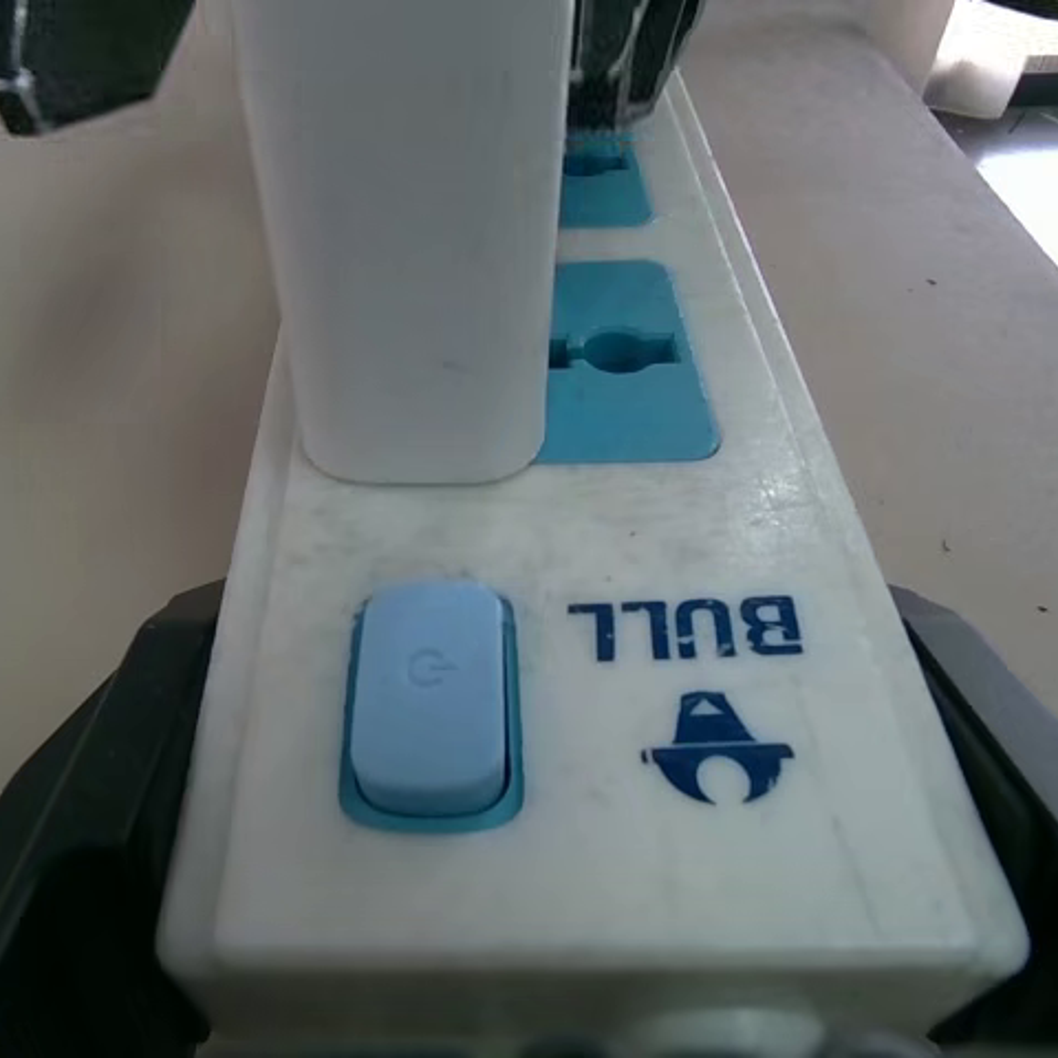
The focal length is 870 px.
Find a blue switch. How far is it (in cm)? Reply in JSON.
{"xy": [433, 699], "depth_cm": 6.3}
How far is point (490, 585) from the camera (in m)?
0.073
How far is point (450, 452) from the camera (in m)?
0.079
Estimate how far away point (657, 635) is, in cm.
6.8
